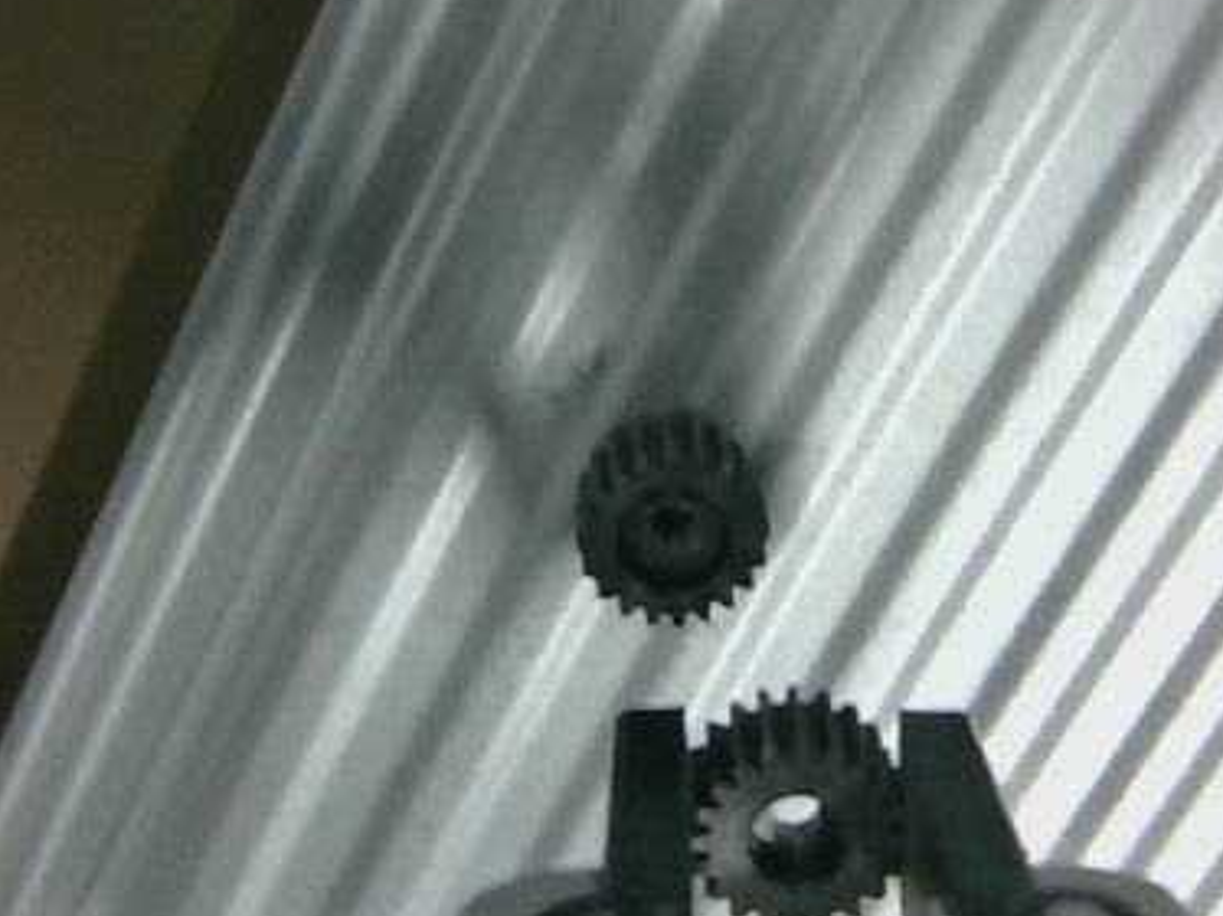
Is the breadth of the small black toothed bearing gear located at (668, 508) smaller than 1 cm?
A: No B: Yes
A
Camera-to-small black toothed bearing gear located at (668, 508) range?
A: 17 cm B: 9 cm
A
